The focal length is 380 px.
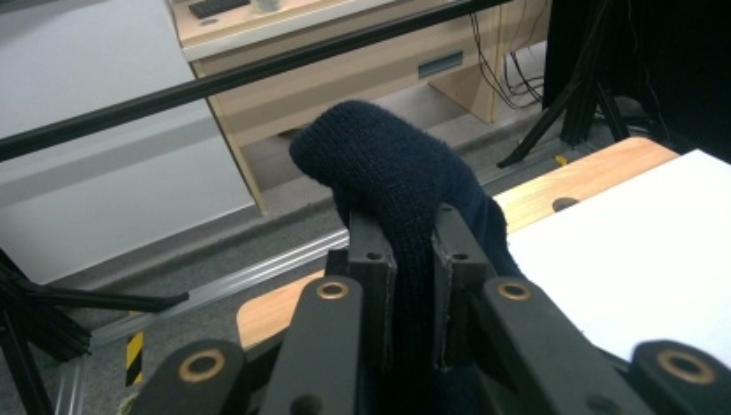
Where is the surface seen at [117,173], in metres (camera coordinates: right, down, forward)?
(-0.843, -0.114, 1.287)

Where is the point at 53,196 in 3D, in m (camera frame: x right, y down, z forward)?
(-1.024, -0.035, 1.240)

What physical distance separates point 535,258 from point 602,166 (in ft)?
0.903

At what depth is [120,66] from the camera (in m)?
1.090

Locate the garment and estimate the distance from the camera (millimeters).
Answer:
[391,173], 95 millimeters

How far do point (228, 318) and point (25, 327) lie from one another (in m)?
0.556

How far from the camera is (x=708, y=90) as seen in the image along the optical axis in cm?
100.9

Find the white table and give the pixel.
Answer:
(659, 253)

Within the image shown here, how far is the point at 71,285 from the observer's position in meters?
1.483

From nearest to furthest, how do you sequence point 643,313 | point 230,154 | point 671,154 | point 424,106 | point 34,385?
point 643,313 → point 671,154 → point 34,385 → point 230,154 → point 424,106

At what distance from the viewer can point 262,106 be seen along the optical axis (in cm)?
139.7

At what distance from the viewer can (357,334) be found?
60 millimetres

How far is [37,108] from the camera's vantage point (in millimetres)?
1070

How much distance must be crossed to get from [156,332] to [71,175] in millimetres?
584

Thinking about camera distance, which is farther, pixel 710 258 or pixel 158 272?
pixel 158 272

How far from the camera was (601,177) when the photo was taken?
0.665 m

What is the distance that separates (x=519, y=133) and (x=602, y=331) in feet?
4.865

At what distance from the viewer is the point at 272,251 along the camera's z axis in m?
1.474
